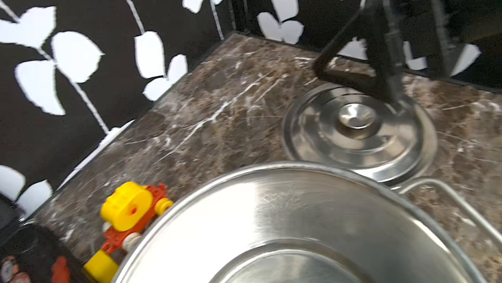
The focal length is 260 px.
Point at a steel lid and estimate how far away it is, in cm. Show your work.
Pixel: (355, 133)
Edges: (288, 111), (436, 150)
Span in pixels = √((436 − 288)² + (150 − 111)²) = 153 px
Actual span ≈ 26.1 cm
Depth = focal length × actual span / span in pixels = 260 × 26.1 / 153 = 44.4 cm
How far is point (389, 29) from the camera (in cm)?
16.4
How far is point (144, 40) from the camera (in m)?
0.55
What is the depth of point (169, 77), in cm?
63.3
